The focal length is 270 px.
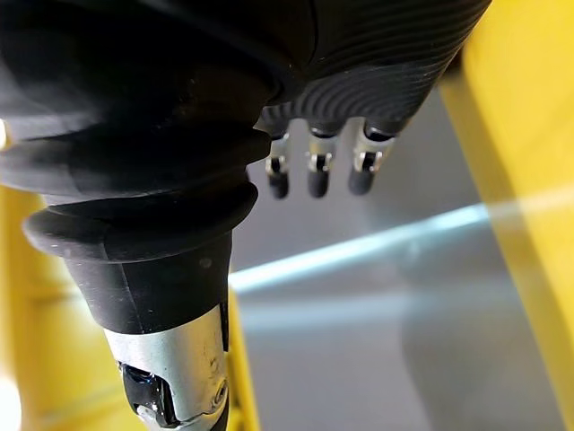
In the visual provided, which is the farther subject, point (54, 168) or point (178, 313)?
point (178, 313)

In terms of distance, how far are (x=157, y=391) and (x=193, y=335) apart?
22mm

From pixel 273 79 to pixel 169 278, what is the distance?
5.6cm

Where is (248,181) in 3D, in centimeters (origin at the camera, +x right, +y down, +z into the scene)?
(-0.9, -1.3, 8.0)

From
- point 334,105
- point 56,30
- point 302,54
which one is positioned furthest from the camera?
point 334,105

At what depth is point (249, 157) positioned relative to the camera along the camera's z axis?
67mm

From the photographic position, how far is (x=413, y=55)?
7.4cm

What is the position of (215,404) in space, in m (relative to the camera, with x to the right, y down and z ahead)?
(-0.023, 0.065, 0.100)

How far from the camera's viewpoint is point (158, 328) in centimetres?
8.1

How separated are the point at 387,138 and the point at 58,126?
0.137 meters

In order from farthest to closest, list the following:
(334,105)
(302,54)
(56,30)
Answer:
(334,105)
(302,54)
(56,30)

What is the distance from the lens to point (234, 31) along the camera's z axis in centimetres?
4.8

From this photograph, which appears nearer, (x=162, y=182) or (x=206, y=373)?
(x=162, y=182)

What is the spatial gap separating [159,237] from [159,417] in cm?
6.8

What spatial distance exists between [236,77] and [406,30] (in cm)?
4.5

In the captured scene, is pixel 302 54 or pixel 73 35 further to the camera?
pixel 302 54

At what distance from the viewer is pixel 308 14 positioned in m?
0.055

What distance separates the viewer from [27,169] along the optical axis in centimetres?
5.0

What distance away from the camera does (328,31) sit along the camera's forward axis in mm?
61

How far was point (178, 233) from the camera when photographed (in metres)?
0.062

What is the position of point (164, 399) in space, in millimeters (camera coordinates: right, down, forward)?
(-38, 57, 89)

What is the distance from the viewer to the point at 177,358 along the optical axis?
88 millimetres

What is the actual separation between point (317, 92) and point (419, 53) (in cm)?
3.0
